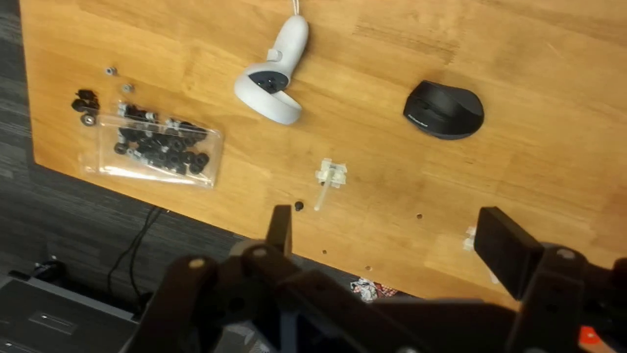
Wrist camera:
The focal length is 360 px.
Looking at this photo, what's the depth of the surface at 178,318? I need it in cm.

Around 8.6 centimetres.

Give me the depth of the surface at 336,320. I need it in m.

Around 0.080 metres.

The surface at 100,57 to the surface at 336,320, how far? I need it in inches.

Around 24.5 inches.

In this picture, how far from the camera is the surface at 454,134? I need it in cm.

Around 47.0 centimetres.

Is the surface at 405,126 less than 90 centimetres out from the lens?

Yes.

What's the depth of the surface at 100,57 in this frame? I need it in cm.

Around 55.6 centimetres.

